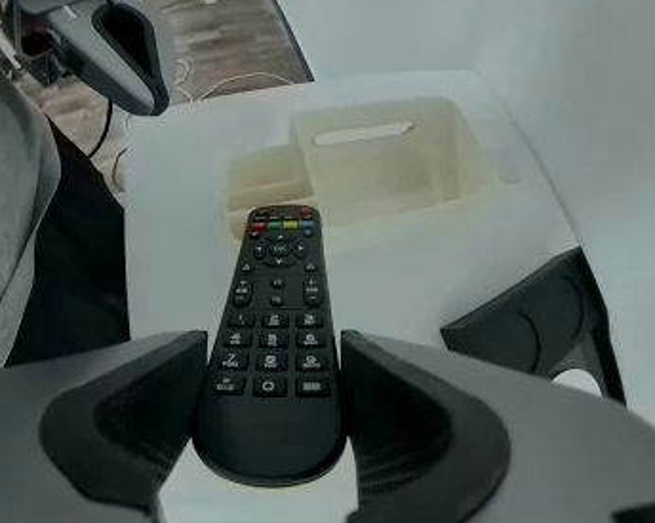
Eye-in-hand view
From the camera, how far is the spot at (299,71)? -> ~134.6 centimetres
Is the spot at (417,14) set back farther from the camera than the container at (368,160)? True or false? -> true
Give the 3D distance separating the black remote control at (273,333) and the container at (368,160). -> ~28.3 centimetres
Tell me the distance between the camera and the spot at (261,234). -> ~15.1 centimetres
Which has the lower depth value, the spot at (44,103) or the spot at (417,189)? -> the spot at (417,189)
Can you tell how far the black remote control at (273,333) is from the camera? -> ~12.0 centimetres
